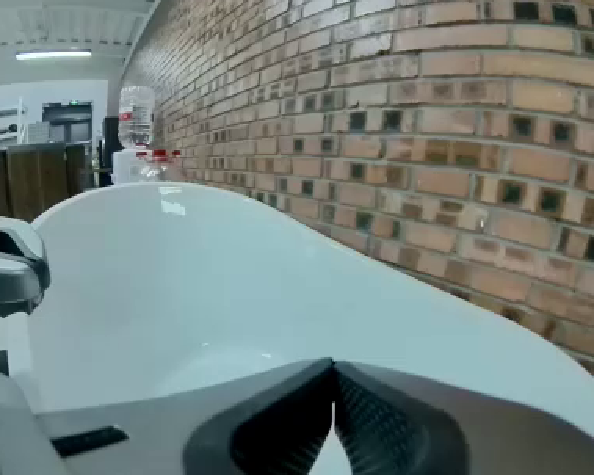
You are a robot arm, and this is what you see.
**Question:** Does the gap between the lens and pixel (397, 199) exceed 90cm? Format: JSON
**Answer:** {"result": false}

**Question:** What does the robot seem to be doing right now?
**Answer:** Holding an open gripper near a white surface

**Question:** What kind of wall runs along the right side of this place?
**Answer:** A brick wall

**Question:** From where the camera stands, is pixel (267, 82) or pixel (387, 259) closer? Format: JSON
**Answer:** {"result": "pixel (387, 259)"}

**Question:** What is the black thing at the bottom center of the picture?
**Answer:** The gripper's fingers

**Question:** Say which is nearer to the lens: the bottle near (137, 113) or pixel (191, 113). Format: JSON
**Answer:** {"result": "pixel (191, 113)"}

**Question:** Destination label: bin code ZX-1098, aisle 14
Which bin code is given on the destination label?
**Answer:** The bin code on the label is ZX-1098.

